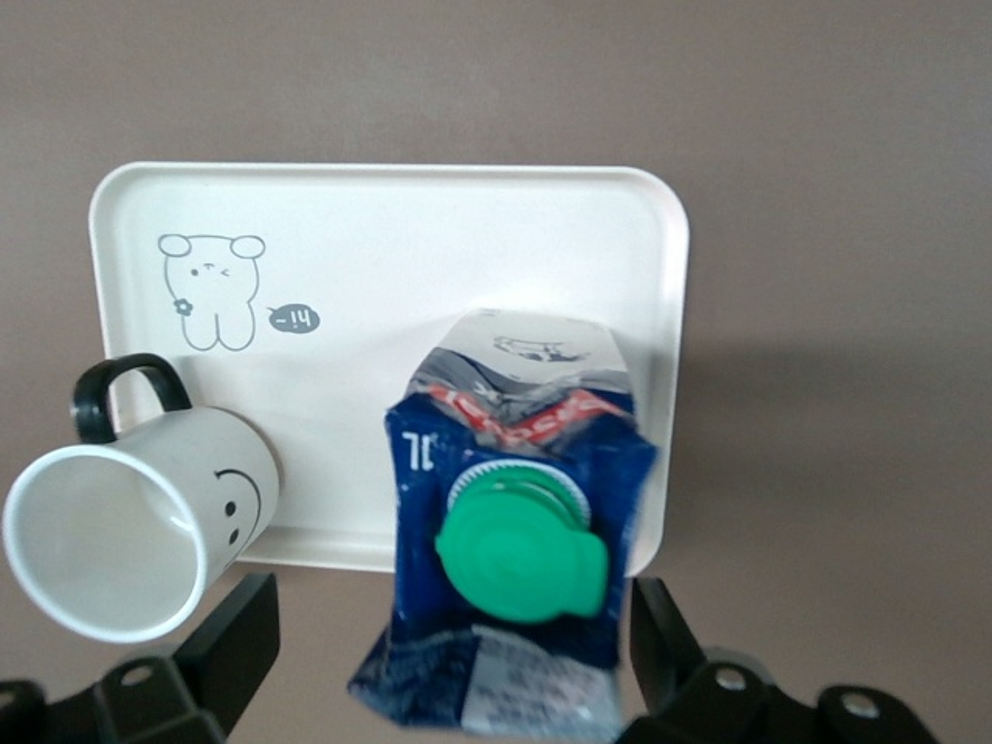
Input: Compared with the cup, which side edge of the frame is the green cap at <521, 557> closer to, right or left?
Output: right
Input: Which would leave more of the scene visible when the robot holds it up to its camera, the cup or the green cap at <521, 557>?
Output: the green cap
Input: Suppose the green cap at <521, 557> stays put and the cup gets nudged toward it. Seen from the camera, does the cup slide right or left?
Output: right
